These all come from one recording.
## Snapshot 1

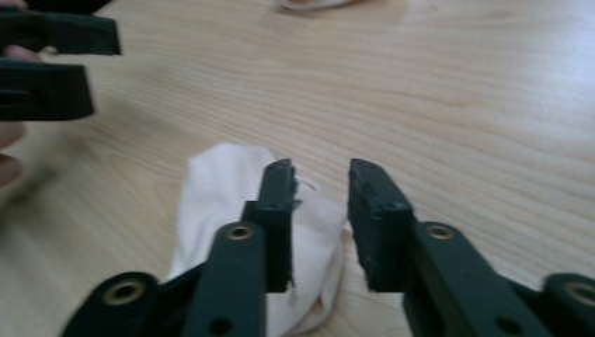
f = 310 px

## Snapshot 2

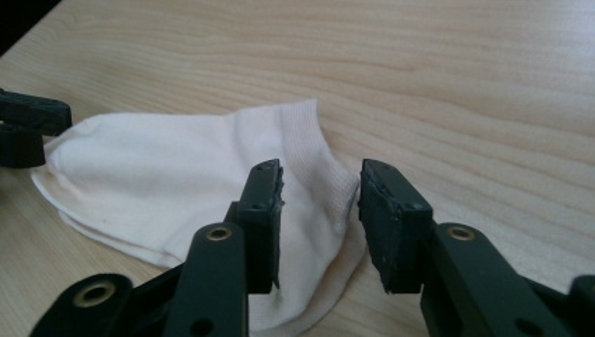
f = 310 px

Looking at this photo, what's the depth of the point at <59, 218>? The point at <59, 218> sits about 18.8 centimeters away.
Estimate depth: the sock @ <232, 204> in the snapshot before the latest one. That's 13.9 centimeters.
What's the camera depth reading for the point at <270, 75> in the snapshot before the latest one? About 23.7 centimeters.
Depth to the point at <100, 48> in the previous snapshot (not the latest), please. 20.7 centimeters from the camera.
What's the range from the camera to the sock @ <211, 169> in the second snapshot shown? The camera is 14.2 centimeters from the sock @ <211, 169> in the second snapshot shown.
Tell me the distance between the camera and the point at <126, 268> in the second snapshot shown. The point at <126, 268> in the second snapshot shown sits about 14.7 centimeters away.
